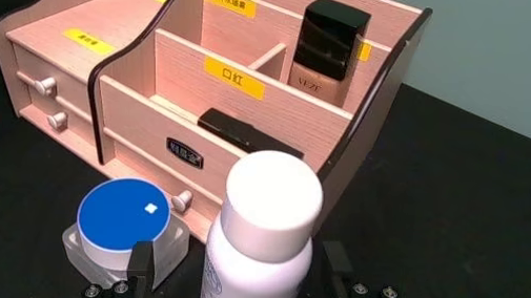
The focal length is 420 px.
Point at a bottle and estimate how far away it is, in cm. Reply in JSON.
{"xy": [263, 217], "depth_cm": 13.9}
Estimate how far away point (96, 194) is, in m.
0.25
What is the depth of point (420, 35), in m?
0.29
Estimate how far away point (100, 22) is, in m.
0.36
